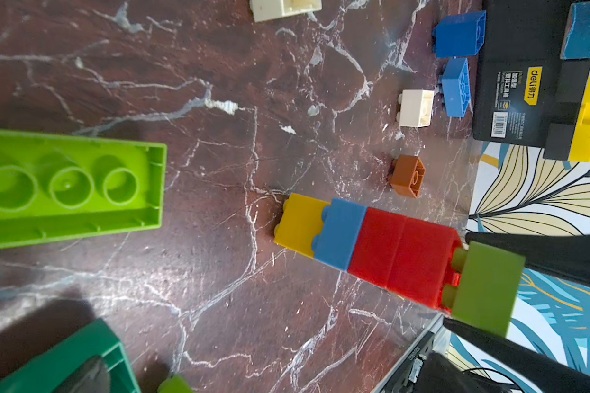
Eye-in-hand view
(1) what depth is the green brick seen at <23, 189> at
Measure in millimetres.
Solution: 97 millimeters
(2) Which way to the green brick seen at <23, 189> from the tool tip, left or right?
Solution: Left
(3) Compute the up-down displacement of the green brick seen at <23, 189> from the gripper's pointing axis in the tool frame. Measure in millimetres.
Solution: Up 44 millimeters
